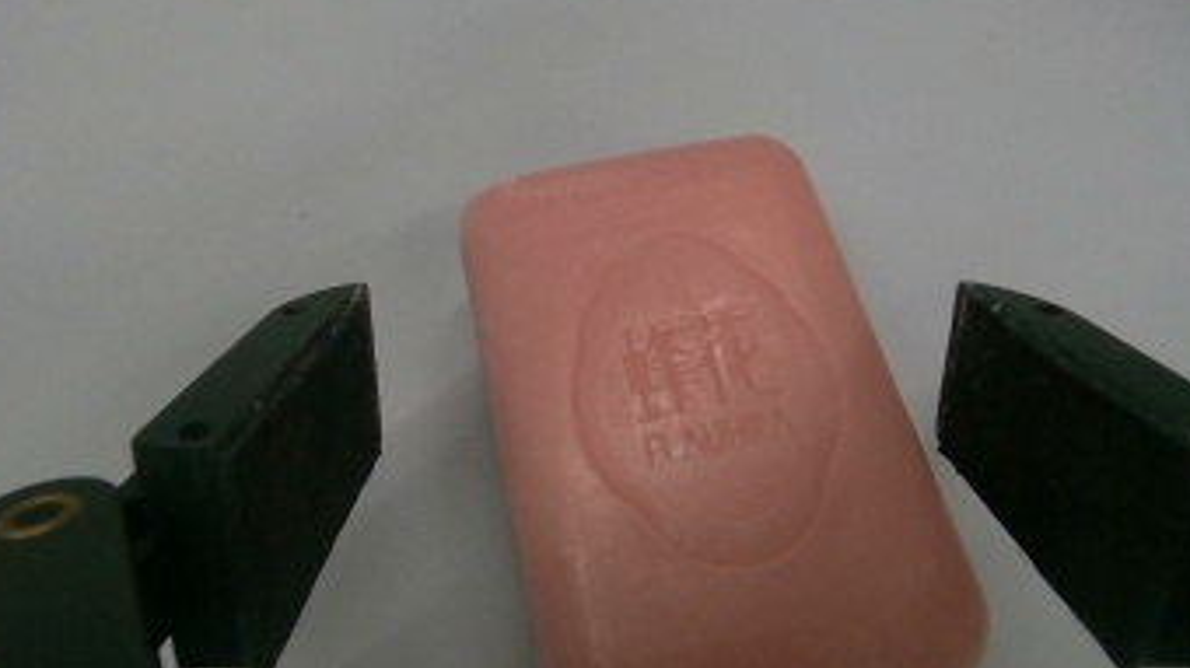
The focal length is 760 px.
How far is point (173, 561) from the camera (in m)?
0.064
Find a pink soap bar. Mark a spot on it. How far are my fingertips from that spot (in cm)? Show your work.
Where the fingertips would meet: pixel (646, 334), depth ≈ 11.4 cm
Pink soap bar: pixel (743, 561), depth ≈ 8.6 cm
Forward = object depth - fingertip depth = 8.6 - 11.4 = -2.8 cm
Right of the fingertips ≈ 0.9 cm
Down from the fingertips ≈ 2.4 cm
Distance = sqrt(forward^2 + right^2 + down^2) = sqrt((-2.8)^2 + 0.9^2 + 2.4^2) = 3.8 cm
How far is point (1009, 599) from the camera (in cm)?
11.1
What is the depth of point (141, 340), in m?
0.127
